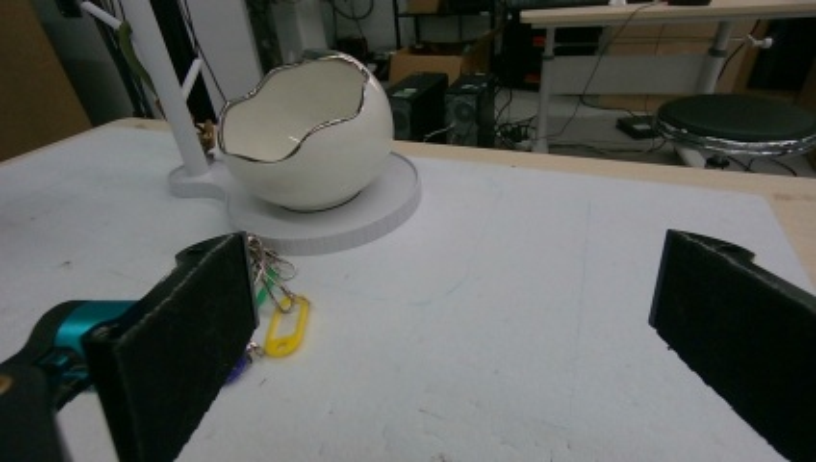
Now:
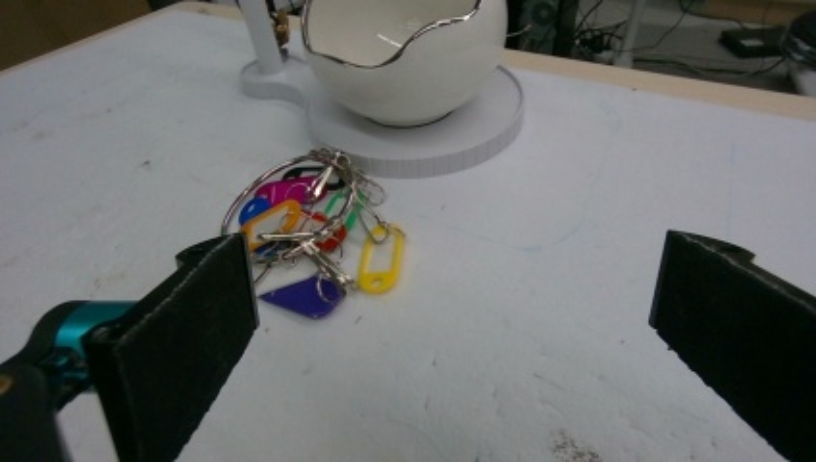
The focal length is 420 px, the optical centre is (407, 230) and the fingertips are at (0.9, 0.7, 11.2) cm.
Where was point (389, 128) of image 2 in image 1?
[301, 213]
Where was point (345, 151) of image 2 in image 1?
[259, 235]
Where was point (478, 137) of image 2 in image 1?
[377, 214]
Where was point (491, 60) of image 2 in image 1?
[382, 150]
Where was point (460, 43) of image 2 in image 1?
[352, 138]
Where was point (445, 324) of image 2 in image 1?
[342, 376]
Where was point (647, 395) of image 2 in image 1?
[516, 413]
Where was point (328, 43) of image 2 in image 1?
[243, 145]
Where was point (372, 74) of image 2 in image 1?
[276, 167]
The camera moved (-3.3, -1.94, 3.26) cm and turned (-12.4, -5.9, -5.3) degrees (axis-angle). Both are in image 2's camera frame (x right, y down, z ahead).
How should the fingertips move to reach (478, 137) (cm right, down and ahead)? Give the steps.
Same point in image 1: (377, 214)
Lens distortion: small
Without the rotation = (377, 214) rotated by (12.4, 5.9, 5.3) degrees = (426, 120)
Parallax in x = 426 − 478 = -52 px
Pixels from centre = 426 − 407 = 19 px
Depth = (focal length × move right − pixels from centre × move ahead) ÷ parallax = (420 × (-3.3) − 19 × 3.26) ÷ (-52) = (-1386 − 61.94) ÷ (-52) = -1447.94 ÷ (-52) = 27.8 cm
Right of the camera = (x − centre x) × depth ÷ focal length = (478 − 407) × 27.8 ÷ 420 = 4.7 cm
Down from the camera = (y − centre y) × depth ÷ focal length = (137 − 230) × 27.8 ÷ 420 = -6.2 cm
From the fingertips = (right, down, depth) − fingertips = (4.7, -6.2, 27.8) − (0.9, 0.7, 11.2) = (3.8, -6.9, 16.6) cm
If I closed now, would that point be between the fingertips? no
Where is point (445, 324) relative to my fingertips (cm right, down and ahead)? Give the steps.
Same point in image 1: (342, 376)
Lens distortion: small
Without the rotation = (342, 376) rotated by (12.4, 5.9, 5.3) degrees = (380, 275)
Parallax in x = 380 − 445 = -65 px
Pixels from centre = 380 − 407 = -27 px
Depth = (focal length × move right − pixels from centre × move ahead) ÷ parallax = (420 × (-3.3) − (-27) × 3.26) ÷ (-65) = (-1386 − (-88.02)) ÷ (-65) = -1297.98 ÷ (-65) = 20.0 cm
Right of the camera = (x − centre x) × depth ÷ focal length = (445 − 407) × 20.0 ÷ 420 = 1.8 cm
Down from the camera = (y − centre y) × depth ÷ focal length = (324 − 230) × 20.0 ÷ 420 = 4.5 cm
From the fingertips = (right, down, depth) − fingertips = (1.8, 4.5, 20.0) − (0.9, 0.7, 11.2) = (0.9, 3.8, 8.8) cm
If I closed now, would that point be between the fingertips? no
